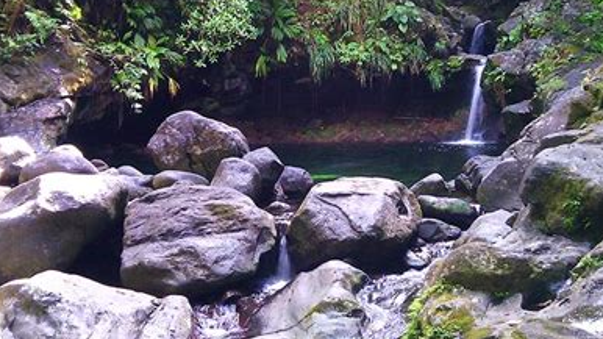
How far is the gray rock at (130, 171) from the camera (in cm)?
935.2
